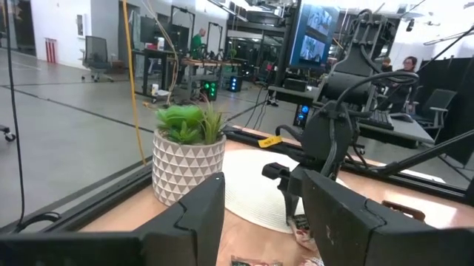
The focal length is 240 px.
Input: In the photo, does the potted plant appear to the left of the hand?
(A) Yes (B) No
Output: A
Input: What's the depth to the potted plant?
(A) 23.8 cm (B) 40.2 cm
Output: B
